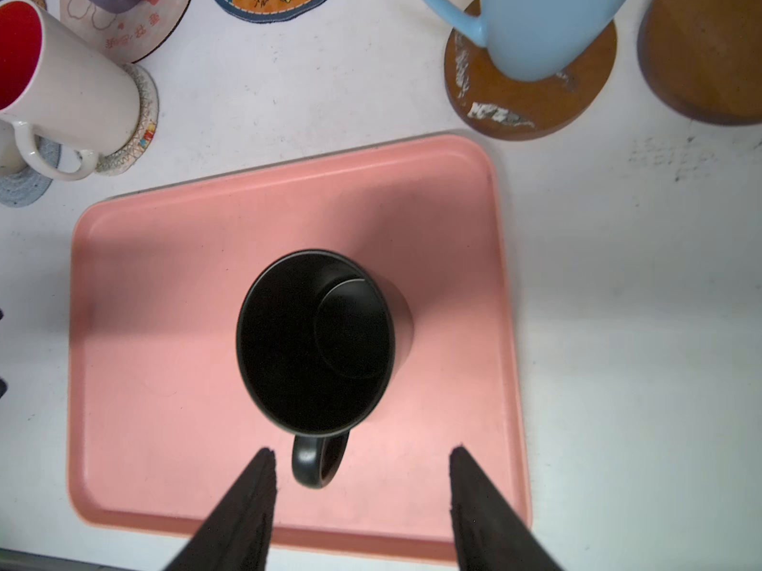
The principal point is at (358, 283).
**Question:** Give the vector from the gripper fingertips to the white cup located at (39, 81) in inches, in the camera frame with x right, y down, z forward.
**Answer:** (-9.1, -7.2, 5.3)

